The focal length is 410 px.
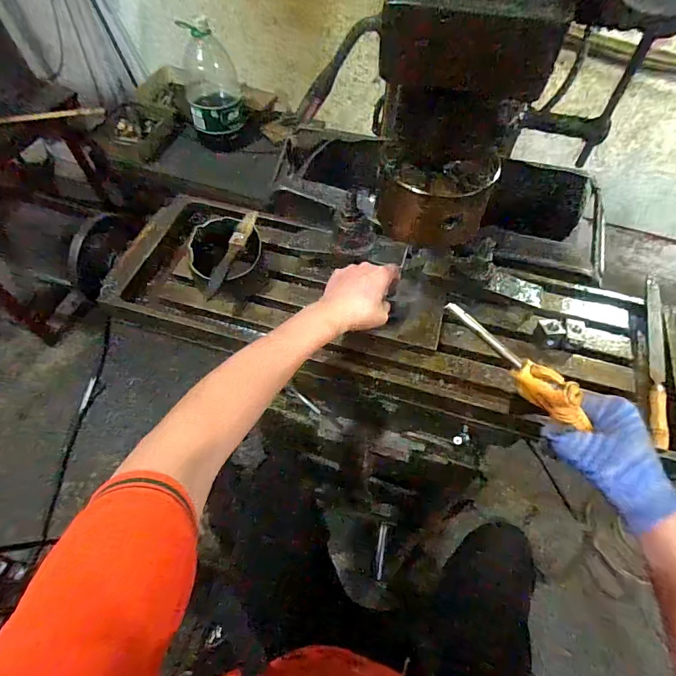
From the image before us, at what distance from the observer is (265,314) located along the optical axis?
59.9cm

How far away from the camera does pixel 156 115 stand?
1.529m

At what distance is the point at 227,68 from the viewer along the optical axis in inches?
53.01

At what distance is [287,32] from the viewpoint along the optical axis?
1.477 meters

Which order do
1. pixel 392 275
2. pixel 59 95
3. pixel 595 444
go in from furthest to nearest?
pixel 59 95 > pixel 392 275 > pixel 595 444

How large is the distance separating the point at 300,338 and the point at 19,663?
0.925ft

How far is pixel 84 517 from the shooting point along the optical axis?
24.1cm

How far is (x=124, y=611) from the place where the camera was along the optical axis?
0.209 m

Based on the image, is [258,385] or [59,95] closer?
[258,385]

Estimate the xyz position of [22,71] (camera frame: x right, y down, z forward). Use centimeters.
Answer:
(-91.9, -77.7, 119.0)

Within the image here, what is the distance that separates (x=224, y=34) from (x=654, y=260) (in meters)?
1.957

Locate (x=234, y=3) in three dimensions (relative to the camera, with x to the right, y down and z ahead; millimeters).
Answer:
(-370, -1200, 1465)

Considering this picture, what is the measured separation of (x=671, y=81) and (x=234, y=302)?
153.7 centimetres

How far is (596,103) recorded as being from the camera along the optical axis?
4.347 ft

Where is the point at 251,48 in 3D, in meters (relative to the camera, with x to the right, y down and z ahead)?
(-0.331, -1.106, 1.559)

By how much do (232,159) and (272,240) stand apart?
109.5cm

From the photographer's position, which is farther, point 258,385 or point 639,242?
point 639,242

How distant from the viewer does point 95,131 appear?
147.1 cm

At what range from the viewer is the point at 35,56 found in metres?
1.731

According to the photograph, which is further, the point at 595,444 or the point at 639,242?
the point at 639,242

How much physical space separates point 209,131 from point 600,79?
127.2cm

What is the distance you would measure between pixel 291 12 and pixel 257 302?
1384 mm

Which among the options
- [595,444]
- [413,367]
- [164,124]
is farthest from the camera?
[164,124]
